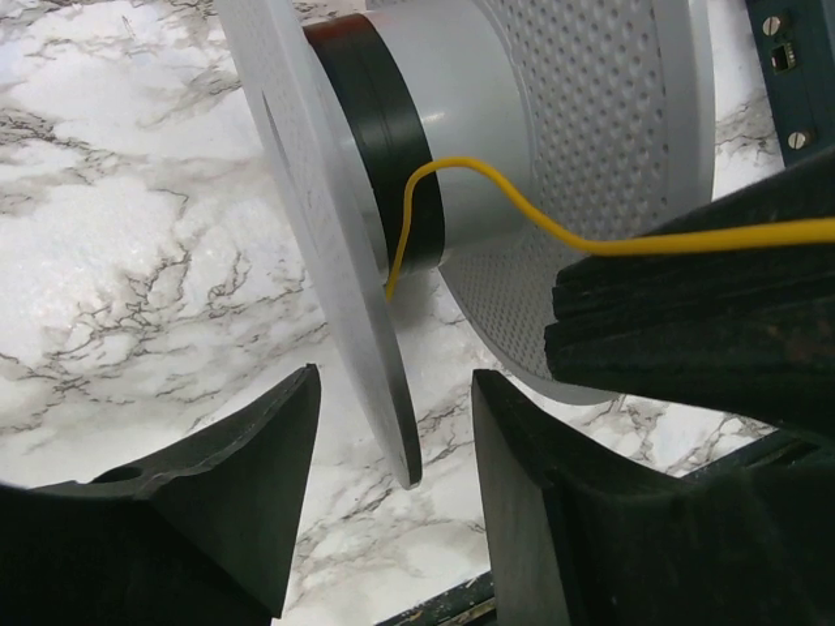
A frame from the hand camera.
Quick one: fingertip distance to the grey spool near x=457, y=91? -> 8.1 cm
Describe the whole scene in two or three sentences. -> A grey spool with a black band around its core lies on a white surface with dark marble-like veining. A yellow strand runs from behind the near flange across to the right edge. Black gripper fingers reach in from the bottom and right, and part of a dark strip with screws shows at the top right.
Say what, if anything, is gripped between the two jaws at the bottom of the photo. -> Nothing; there are gaps around the flange
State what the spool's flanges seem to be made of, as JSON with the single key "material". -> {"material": "plastic"}
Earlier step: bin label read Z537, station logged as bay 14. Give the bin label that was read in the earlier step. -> Z537
